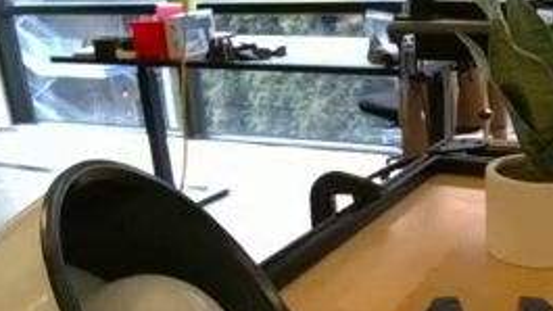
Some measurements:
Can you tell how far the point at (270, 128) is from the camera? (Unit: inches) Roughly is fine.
Around 148 in.
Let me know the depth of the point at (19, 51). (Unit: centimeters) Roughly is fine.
Around 440 cm.
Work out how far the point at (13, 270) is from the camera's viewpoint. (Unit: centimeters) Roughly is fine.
Around 16 cm.
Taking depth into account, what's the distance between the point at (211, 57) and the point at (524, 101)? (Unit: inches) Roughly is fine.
Around 78 in.
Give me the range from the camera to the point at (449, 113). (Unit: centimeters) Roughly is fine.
Around 222 cm.
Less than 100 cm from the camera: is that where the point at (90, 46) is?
No.
